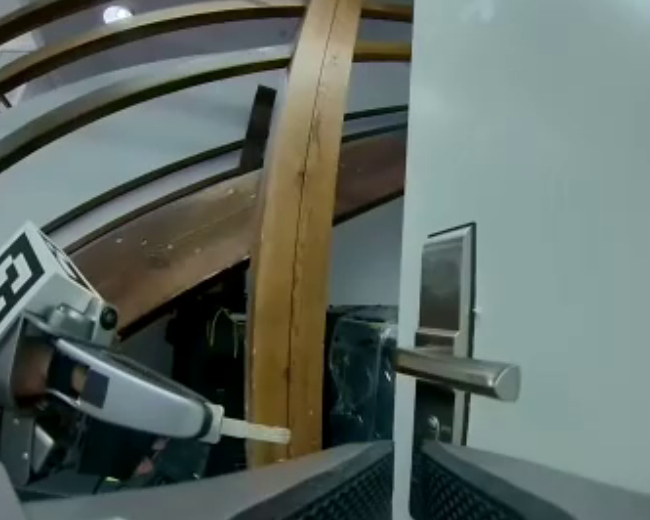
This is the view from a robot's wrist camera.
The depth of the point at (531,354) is 16.6 centimetres.
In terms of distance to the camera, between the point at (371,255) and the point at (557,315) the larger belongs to the point at (371,255).
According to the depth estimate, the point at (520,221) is 19.5 centimetres from the camera.
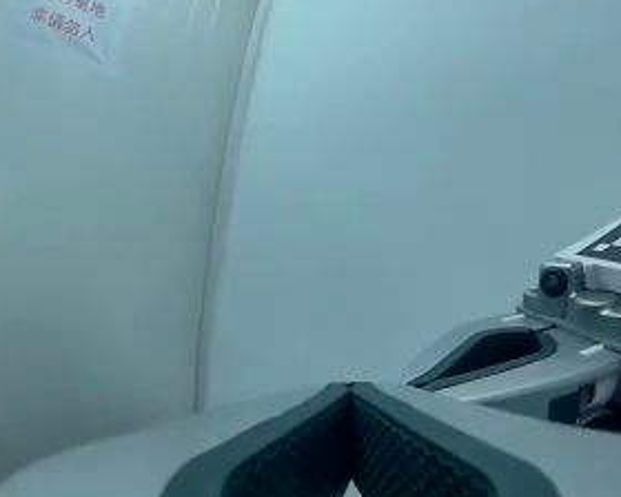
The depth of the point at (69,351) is 85.7 centimetres.
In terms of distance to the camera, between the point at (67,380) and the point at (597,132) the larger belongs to the point at (67,380).
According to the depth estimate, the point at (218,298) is 114.3 centimetres from the camera.
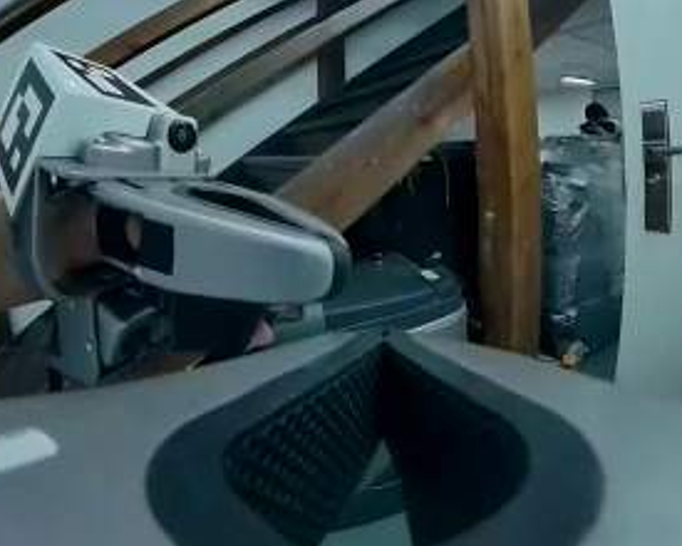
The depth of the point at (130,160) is 16.5 centimetres.
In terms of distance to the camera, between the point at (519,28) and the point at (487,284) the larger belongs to the point at (487,284).
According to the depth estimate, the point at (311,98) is 231.1 centimetres from the camera.
